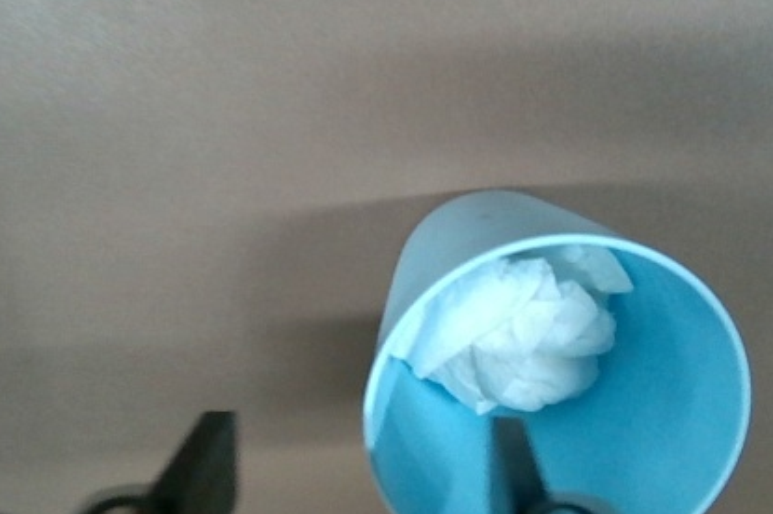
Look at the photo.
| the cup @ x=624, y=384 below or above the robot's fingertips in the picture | above |
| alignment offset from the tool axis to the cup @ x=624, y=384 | right by 6.5 centimeters, up by 1.5 centimeters |
